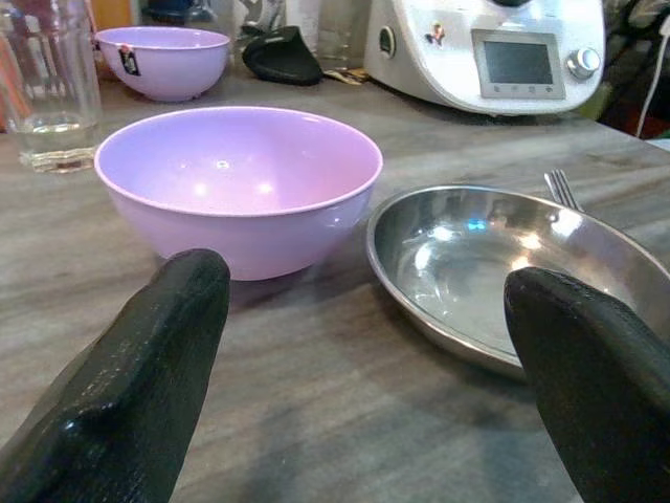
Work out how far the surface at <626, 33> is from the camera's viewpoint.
704 millimetres
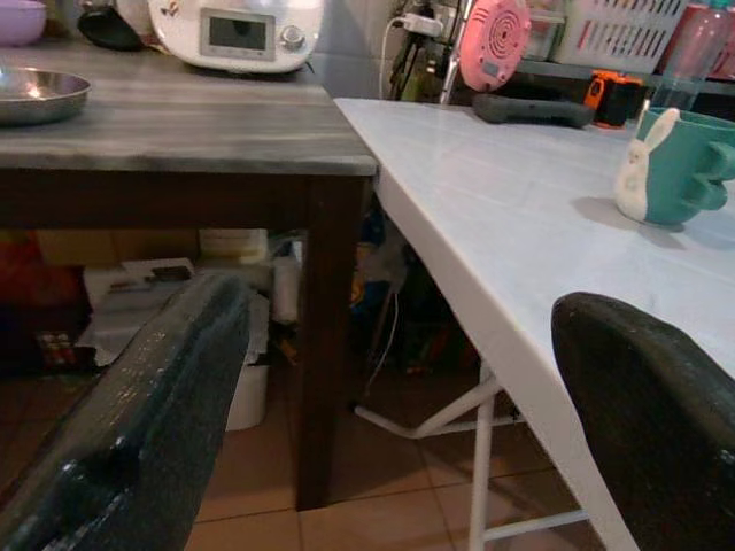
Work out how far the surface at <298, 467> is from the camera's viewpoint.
829 millimetres
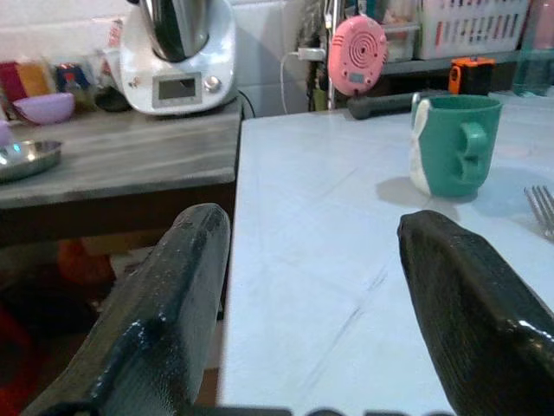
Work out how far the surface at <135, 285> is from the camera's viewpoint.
64 millimetres
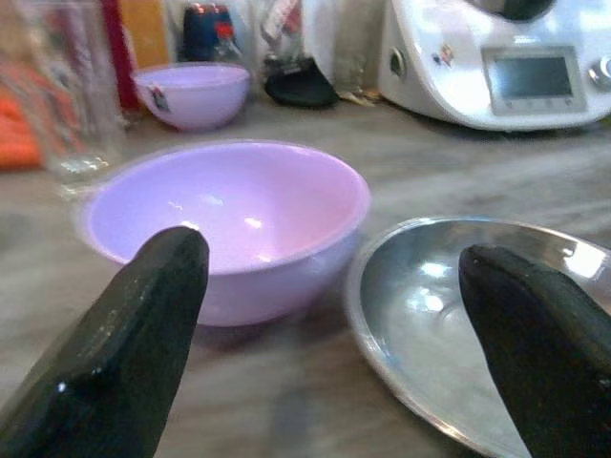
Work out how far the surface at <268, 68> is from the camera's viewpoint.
593 millimetres
